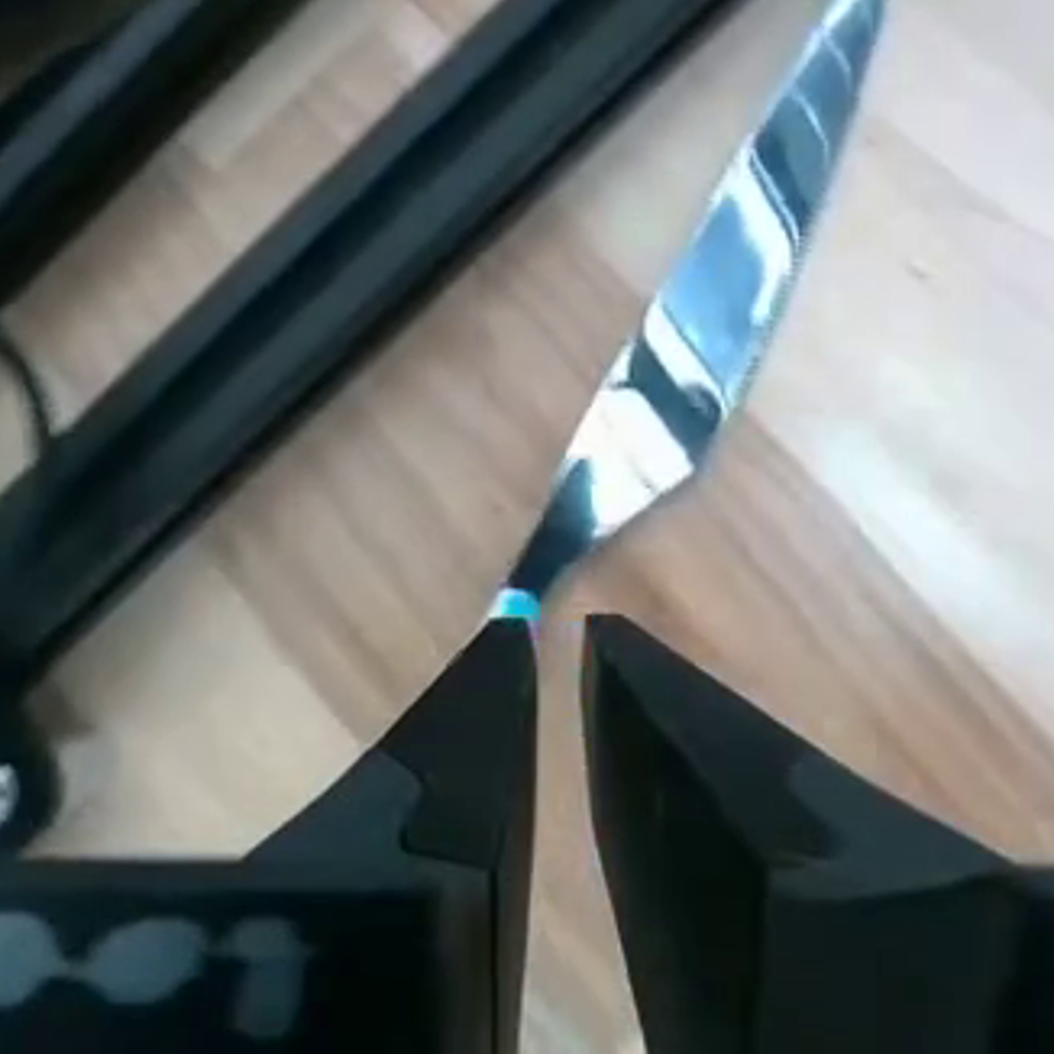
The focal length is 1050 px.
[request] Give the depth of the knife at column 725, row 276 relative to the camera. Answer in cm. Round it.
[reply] Maybe 16 cm.
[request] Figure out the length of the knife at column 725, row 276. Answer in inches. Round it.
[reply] About 4 in.
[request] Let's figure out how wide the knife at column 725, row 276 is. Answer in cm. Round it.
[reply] It measures about 2 cm.
